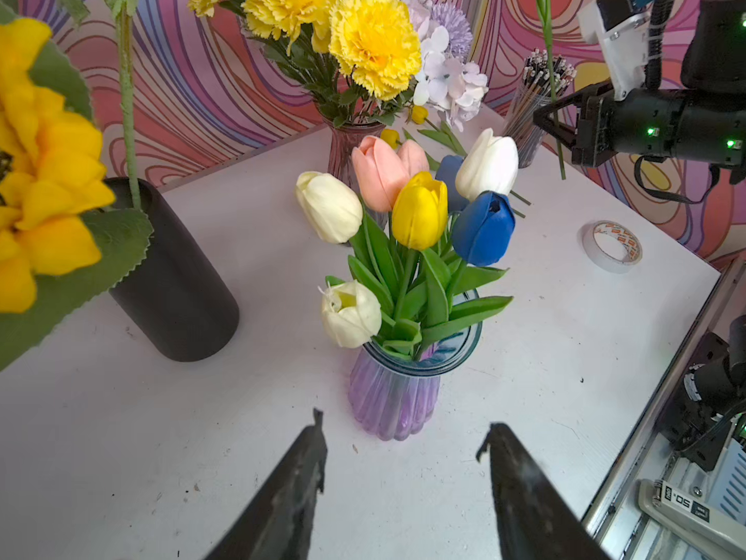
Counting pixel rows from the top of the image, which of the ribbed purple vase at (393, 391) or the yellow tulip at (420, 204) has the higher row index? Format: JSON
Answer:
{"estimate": "the ribbed purple vase"}
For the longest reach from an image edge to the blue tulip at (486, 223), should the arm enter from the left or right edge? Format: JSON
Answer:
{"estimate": "left"}
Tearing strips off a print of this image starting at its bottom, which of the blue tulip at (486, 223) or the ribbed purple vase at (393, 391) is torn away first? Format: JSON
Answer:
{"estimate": "the ribbed purple vase"}
